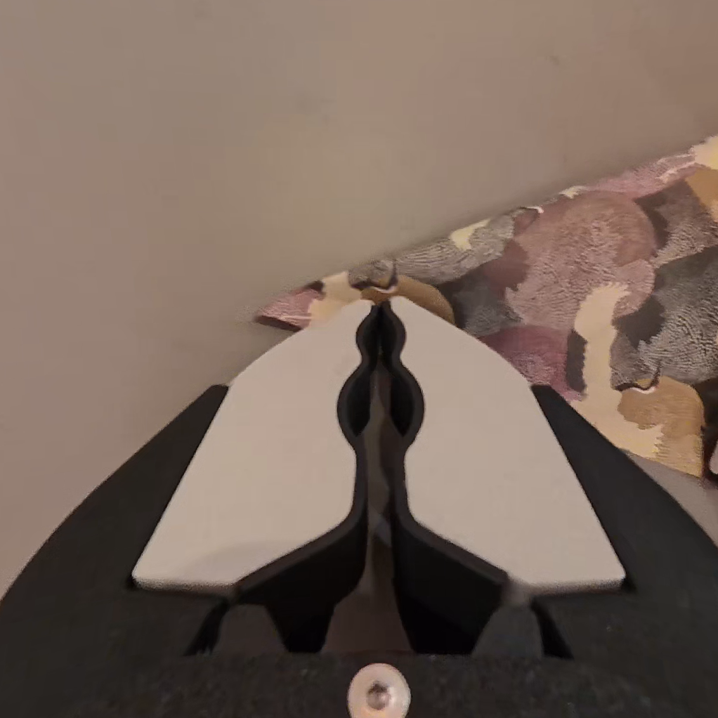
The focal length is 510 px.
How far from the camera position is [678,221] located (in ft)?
0.418

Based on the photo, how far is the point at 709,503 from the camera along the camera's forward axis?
0.148 metres

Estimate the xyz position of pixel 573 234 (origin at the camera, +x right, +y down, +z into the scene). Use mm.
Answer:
(57, -34, 131)

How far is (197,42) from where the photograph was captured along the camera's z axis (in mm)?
150

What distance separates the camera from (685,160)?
5.07 inches

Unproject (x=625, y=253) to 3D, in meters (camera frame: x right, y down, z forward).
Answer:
(0.072, -0.029, 0.132)

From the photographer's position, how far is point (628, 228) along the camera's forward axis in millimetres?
130

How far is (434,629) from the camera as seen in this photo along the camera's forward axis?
0.465ft

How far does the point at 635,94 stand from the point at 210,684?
0.613ft

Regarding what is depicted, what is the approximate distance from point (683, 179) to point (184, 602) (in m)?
0.145

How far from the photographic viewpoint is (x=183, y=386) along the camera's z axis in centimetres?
14.3

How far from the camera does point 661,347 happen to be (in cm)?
14.0

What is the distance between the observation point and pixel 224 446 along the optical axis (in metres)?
0.084

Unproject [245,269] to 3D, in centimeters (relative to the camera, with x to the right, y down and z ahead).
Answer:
(-3.2, -2.6, 14.6)
